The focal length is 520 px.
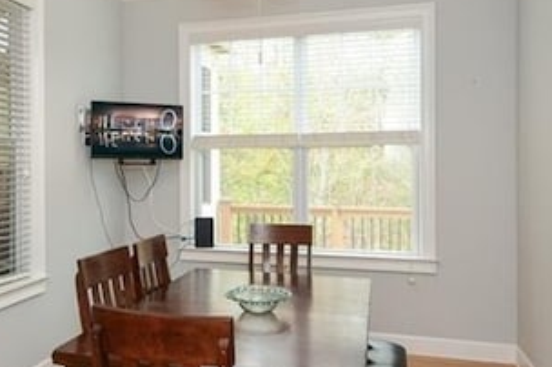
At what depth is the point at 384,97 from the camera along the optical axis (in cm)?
391

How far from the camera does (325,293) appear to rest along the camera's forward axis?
8.04ft

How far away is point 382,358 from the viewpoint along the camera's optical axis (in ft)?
7.79

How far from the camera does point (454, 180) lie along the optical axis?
3.79 meters

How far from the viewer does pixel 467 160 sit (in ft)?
12.4

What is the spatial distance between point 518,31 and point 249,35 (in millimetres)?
1824

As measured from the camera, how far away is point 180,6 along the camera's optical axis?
13.4 feet

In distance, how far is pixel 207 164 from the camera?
4.19 metres

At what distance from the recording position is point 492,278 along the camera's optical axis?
376 centimetres

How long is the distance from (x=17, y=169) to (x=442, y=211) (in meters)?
2.83

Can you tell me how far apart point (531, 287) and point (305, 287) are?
5.38 feet

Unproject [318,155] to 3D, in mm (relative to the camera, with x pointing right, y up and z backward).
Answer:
(299, 212, -3998)

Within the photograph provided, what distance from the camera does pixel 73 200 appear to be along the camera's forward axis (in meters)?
3.47

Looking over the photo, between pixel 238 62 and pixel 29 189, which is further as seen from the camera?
pixel 238 62

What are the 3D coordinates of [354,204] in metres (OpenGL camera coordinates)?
(0.56, -0.15, -3.96)

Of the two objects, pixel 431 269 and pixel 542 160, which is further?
pixel 431 269

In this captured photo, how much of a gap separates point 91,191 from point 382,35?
7.86 ft

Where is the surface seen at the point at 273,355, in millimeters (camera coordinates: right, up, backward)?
(-16, -535, -1639)

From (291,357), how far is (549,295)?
202 centimetres

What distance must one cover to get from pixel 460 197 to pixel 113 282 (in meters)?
2.58

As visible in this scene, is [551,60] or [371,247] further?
[371,247]
